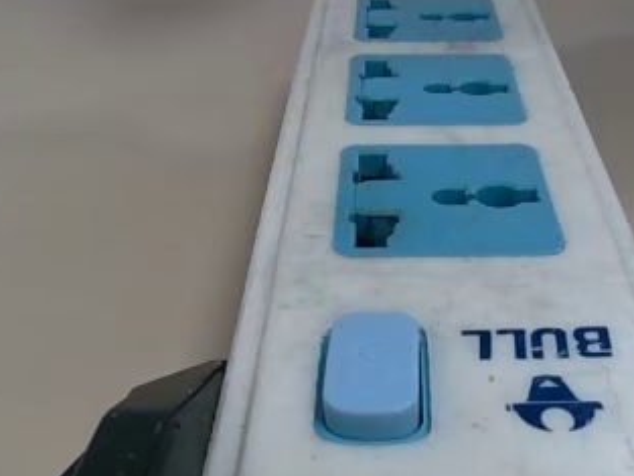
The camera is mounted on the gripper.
If you moved each item into the custom-cut foam slot meant for the other, which would drop in easily, the switch or the power strip? -> the switch
Which would take less wrapping paper to cover completely, the power strip or the switch? -> the switch
Could the gripper sweep through the whole left half of the photo and hit the power strip? -> no
Which half of the photo should I crop off to remove the power strip, right or left? -> right
